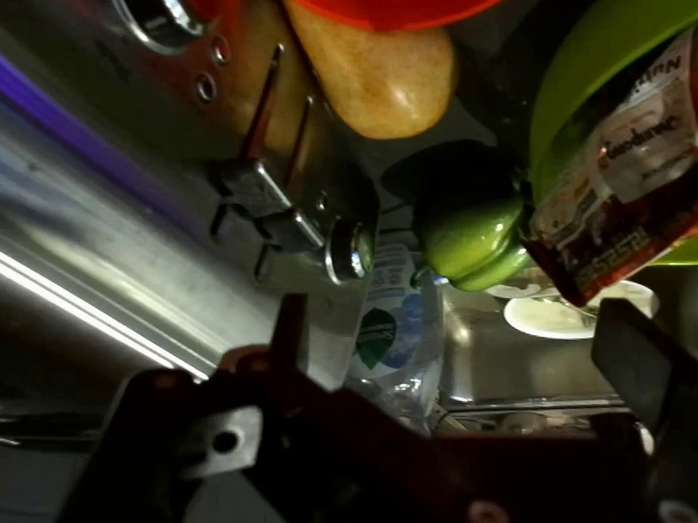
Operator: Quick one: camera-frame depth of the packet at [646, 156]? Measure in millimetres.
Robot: 185
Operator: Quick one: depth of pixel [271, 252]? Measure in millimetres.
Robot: 237
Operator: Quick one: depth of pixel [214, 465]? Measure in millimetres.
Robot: 114
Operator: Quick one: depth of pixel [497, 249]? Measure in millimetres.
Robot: 349
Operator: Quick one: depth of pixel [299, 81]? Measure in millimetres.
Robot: 263
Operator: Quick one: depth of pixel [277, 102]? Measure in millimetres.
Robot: 242
